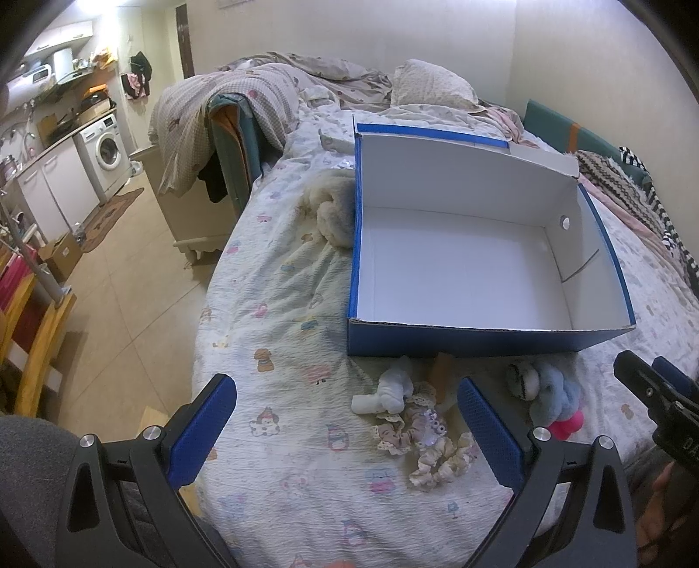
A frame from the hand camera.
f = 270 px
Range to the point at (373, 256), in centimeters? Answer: It's 34.3 centimeters away.
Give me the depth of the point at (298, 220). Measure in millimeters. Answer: The depth is 411 millimeters.
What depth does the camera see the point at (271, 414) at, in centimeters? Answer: Its depth is about 23.6 centimeters.
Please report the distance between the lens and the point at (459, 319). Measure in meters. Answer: About 0.301 meters from the camera.
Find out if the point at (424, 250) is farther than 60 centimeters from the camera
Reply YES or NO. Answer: NO
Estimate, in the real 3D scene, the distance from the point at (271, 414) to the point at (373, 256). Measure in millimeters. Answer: 225 millimeters
